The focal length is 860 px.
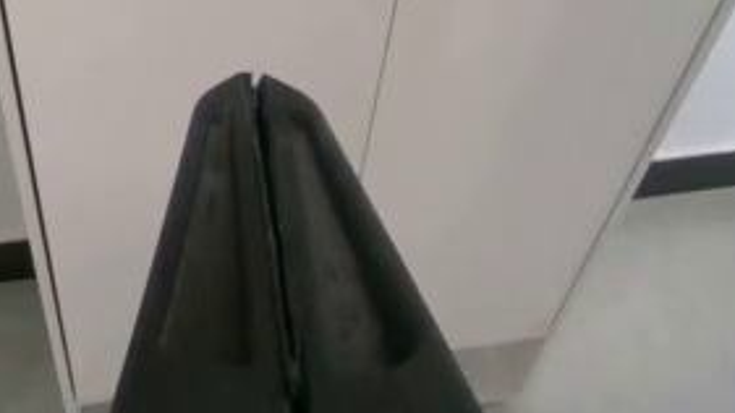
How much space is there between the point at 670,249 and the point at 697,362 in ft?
0.546

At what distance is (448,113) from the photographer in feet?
2.201

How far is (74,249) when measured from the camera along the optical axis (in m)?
0.648

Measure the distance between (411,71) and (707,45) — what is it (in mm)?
234

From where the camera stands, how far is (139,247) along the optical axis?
66.9 cm

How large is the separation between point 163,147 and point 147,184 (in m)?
0.040

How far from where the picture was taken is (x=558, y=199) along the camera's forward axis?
0.807 metres

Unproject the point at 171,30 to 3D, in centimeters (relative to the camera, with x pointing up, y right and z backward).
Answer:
(11.0, -12.1, -52.0)

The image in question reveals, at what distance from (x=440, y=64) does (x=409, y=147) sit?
0.275 ft

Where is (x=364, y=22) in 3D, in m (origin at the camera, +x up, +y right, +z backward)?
(0.121, -0.003, -0.572)

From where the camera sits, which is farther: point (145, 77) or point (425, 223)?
point (425, 223)

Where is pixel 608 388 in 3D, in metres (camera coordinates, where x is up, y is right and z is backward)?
(-0.217, 0.281, -1.148)

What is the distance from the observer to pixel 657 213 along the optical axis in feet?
4.359

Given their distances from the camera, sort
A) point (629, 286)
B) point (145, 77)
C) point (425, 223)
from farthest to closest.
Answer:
point (629, 286) → point (425, 223) → point (145, 77)

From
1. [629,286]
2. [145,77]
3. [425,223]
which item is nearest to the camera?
[145,77]

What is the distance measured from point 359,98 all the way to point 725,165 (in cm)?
90.5

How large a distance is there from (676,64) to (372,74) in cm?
24.8

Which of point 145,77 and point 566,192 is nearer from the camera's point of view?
point 145,77

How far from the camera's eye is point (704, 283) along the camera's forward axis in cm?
127.2

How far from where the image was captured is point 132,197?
2.053 ft

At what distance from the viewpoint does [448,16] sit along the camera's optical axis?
0.593 m

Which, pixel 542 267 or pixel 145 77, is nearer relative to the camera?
pixel 145 77

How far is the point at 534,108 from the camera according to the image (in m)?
0.697
